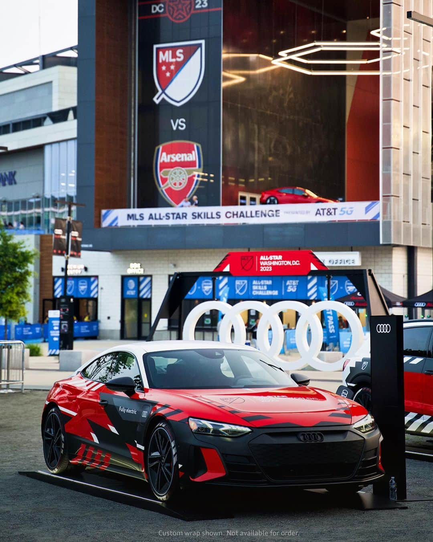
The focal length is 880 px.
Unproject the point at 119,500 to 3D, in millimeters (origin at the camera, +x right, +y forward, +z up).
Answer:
(-902, 8172, -2122)

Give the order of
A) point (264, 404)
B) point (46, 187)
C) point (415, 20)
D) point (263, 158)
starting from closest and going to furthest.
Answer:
point (264, 404) → point (415, 20) → point (263, 158) → point (46, 187)

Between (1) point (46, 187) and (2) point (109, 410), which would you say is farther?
(1) point (46, 187)

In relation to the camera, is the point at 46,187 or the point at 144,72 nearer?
the point at 144,72

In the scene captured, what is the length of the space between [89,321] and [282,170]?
570 inches

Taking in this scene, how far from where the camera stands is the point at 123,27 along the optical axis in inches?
2058

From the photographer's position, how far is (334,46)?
5334 centimetres

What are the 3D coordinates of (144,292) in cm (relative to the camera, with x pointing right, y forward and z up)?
(-414, 5097, -126)

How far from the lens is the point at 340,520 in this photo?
23.8 ft

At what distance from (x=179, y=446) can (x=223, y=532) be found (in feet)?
3.20

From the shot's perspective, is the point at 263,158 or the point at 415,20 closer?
the point at 415,20

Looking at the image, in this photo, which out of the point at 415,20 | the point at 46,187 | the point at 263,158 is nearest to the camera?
the point at 415,20

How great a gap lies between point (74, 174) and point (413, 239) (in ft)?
94.0

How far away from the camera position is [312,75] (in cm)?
5409

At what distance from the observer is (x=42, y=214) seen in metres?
67.7

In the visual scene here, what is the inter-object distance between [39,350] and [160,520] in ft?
99.4

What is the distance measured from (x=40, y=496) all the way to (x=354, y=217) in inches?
1438

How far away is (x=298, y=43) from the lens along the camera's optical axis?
53.2 metres

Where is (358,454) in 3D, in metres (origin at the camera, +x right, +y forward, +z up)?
(1.22, 7.57, -1.57)

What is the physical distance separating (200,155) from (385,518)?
43.6m

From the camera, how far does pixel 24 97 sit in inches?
2776

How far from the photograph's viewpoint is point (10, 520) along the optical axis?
743cm

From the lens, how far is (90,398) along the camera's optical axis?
9.28 m
